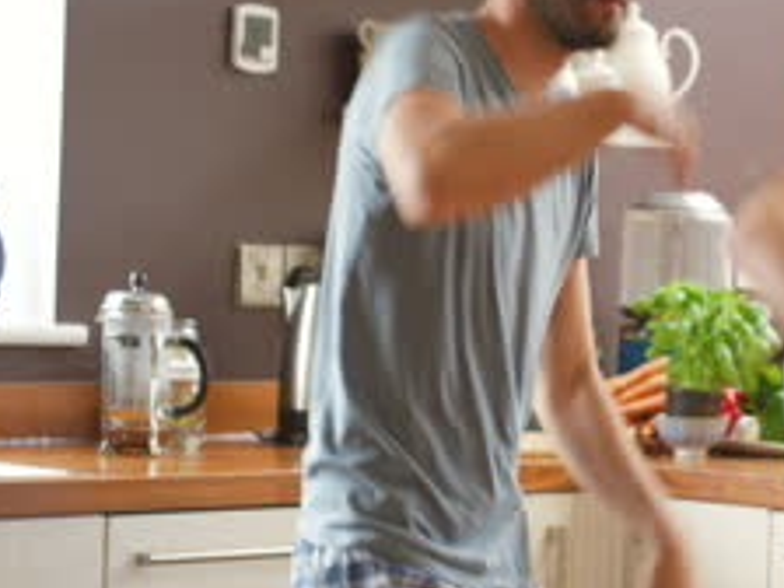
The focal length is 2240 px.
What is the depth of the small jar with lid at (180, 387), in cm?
343.6
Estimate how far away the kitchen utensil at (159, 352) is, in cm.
339.6
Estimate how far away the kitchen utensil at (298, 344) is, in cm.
356.2
